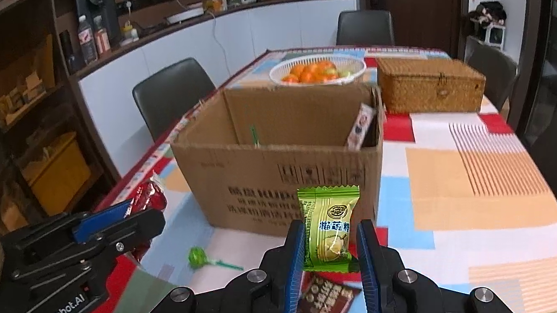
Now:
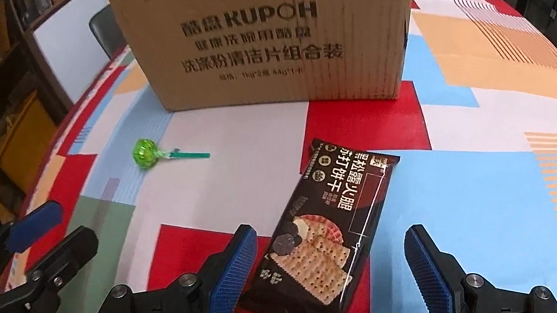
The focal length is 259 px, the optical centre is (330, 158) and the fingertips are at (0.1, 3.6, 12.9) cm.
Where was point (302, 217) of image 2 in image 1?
out of view
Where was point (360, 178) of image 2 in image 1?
[334, 302]
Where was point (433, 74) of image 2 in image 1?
[406, 219]
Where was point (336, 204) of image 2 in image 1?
out of view
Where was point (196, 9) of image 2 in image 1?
[238, 182]
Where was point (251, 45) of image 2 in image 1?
[275, 209]
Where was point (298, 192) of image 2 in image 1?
[297, 305]
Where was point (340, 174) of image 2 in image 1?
[322, 298]
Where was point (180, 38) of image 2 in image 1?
[226, 193]
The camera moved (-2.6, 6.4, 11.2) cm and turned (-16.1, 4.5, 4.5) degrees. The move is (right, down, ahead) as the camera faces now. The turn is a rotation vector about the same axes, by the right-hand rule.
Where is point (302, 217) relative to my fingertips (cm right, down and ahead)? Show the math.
Same point in image 1: out of view, so can't triangulate
Depth by eye ≈ 13.9 cm
Right of the camera = (x − centre x) × depth / focal length = (302 − 330) × 13.9 / 259 = -1.5 cm
Down from the camera = (y − centre y) × depth / focal length = (217 − 158) × 13.9 / 259 = 3.2 cm
Offset = (right, down, depth) − fingertips = (-1.5, 3.2, 13.9) − (0.1, 3.6, 12.9) = (-1.6, -0.4, 1.0) cm
If I closed now, would that point be between the fingertips? maybe
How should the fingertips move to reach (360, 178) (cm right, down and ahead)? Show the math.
Same point in image 1: (334, 302)
Lens distortion: too large to triangulate
Depth by eye ≈ 15.2 cm
Right of the camera = (x − centre x) × depth / focal length = (360 − 330) × 15.2 / 259 = 1.8 cm
Down from the camera = (y − centre y) × depth / focal length = (178 − 158) × 15.2 / 259 = 1.2 cm
Offset = (right, down, depth) − fingertips = (1.8, 1.2, 15.2) − (0.1, 3.6, 12.9) = (1.7, -2.4, 2.3) cm
If I closed now, would that point be between the fingertips? no
